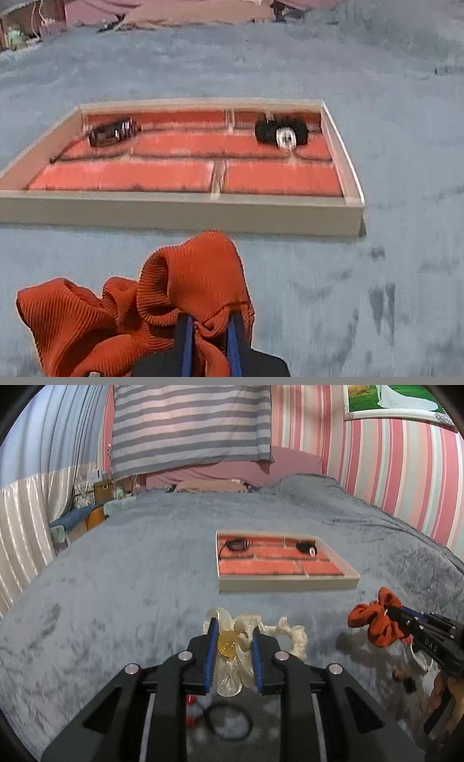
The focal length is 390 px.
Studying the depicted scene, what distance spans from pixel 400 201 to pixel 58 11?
6.671 feet

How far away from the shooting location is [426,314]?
0.220 m

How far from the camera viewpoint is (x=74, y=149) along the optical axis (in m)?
0.460

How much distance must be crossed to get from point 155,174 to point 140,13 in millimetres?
1502

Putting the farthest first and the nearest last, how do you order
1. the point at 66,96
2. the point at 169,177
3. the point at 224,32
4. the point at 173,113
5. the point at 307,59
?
the point at 224,32, the point at 307,59, the point at 66,96, the point at 173,113, the point at 169,177

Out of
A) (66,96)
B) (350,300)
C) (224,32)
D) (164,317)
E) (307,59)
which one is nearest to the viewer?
(164,317)

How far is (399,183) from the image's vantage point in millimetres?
370

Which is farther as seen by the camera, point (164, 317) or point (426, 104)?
point (426, 104)

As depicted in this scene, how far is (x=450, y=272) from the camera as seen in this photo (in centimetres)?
25.0

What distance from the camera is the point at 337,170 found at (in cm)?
38.9

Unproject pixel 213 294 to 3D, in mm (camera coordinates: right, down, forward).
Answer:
(-5, 32, 117)

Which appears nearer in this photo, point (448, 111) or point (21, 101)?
point (448, 111)

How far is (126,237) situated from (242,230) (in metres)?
0.093

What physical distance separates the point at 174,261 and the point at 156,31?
1.416 meters

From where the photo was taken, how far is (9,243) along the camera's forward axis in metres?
0.296

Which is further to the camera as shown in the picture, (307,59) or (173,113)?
(307,59)

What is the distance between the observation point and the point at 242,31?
1237mm

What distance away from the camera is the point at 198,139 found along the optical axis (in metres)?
0.471

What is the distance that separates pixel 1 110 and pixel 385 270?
728mm

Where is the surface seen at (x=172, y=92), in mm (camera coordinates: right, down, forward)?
(-101, -167, 657)

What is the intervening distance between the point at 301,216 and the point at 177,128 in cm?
26.6

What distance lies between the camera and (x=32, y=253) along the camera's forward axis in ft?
0.934

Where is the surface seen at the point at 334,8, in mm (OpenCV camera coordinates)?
(461, -803, 1563)
